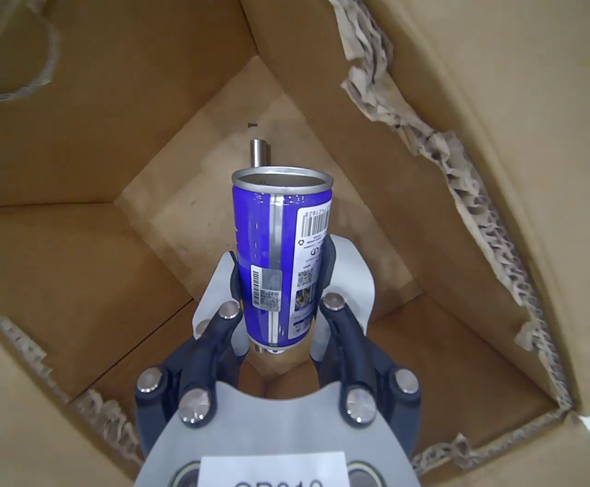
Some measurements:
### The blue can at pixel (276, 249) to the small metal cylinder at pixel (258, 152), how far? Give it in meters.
0.146

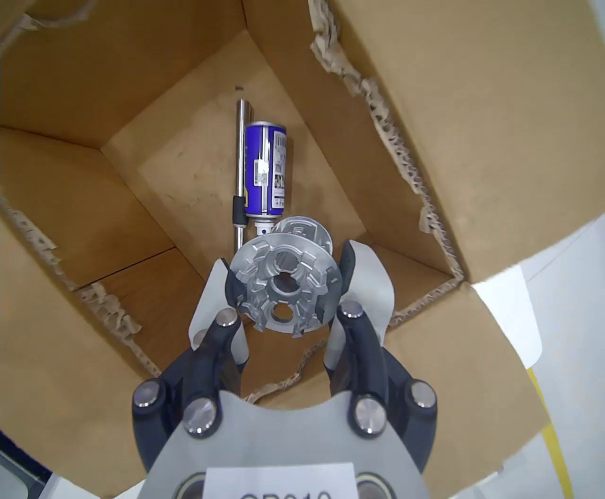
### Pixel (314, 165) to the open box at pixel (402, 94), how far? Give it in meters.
0.158

